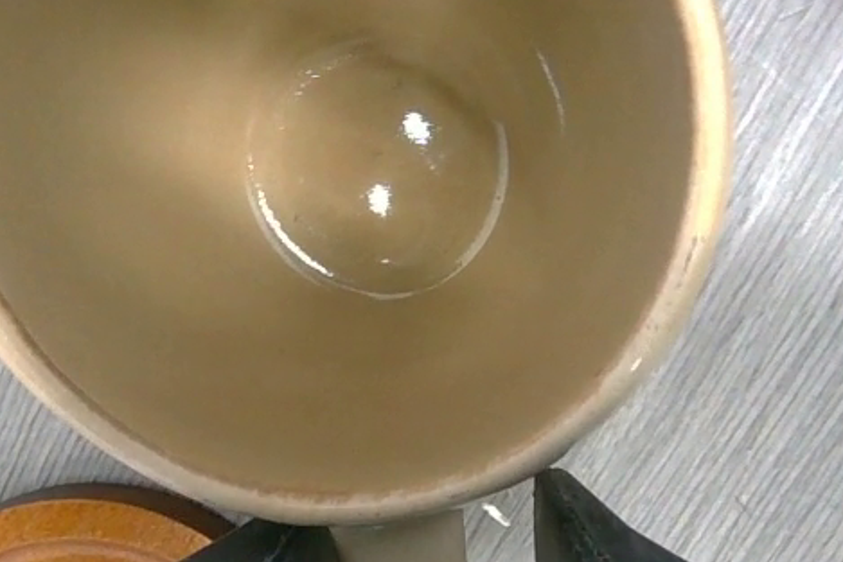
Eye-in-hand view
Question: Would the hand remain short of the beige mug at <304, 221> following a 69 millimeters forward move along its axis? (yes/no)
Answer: No.

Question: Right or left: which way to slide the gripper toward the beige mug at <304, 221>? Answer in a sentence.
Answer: The side of the gripper that the beige mug at <304, 221> is on is the left.

